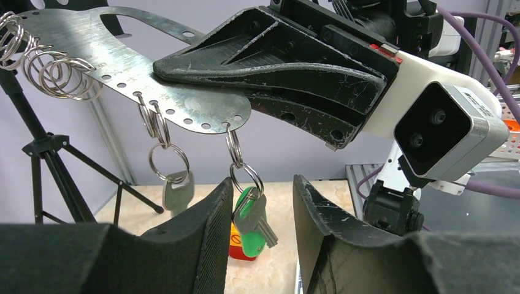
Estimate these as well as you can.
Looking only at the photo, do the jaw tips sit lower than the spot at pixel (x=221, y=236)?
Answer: No.
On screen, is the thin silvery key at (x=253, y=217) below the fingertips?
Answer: Yes.
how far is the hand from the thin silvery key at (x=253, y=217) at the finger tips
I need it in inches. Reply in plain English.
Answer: Roughly 0.8 inches.
